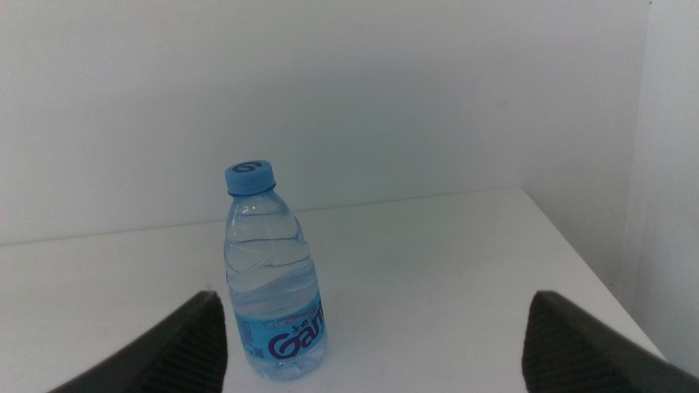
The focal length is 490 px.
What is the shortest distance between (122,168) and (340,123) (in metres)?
0.29

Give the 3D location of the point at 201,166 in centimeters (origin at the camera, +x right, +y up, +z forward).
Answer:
(-18.4, 4.3, 64.4)

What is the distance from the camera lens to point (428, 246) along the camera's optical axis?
1.771ft

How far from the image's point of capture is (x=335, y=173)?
65.0cm

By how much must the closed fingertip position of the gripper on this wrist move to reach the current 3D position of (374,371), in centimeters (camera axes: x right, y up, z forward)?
(1.6, -9.8, 25.2)

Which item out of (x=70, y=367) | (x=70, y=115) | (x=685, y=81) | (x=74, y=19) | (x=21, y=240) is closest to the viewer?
(x=70, y=367)

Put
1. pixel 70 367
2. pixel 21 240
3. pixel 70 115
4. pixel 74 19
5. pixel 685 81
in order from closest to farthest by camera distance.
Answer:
pixel 70 367 < pixel 685 81 < pixel 74 19 < pixel 70 115 < pixel 21 240

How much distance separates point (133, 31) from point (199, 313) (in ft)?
1.85

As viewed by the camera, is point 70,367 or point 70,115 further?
point 70,115

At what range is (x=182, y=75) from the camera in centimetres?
59.6

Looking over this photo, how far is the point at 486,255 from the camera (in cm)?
50.7

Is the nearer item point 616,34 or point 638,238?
point 616,34

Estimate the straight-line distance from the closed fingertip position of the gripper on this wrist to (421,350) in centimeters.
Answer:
28.6

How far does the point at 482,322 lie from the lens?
1.344 ft

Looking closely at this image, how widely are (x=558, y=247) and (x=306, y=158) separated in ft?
1.04

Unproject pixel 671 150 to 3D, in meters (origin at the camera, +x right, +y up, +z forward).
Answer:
(0.367, 0.055, 0.552)

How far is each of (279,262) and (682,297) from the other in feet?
1.58

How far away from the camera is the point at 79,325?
1.559 ft

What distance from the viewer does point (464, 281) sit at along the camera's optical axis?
1.538 feet

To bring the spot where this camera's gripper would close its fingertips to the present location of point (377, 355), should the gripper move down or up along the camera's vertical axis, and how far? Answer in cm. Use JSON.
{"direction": "down", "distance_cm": 9.1}

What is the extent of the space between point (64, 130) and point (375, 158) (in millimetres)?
393

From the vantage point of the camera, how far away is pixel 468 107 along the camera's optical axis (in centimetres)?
61.2

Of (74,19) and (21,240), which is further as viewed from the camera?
(21,240)

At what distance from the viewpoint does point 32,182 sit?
0.65 metres

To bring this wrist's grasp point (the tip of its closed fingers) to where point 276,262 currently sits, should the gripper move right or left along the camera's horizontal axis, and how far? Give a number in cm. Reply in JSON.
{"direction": "left", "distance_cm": 5.3}

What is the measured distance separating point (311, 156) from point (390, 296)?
0.808 feet

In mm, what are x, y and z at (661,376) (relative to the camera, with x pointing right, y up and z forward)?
(51, -28, 79)
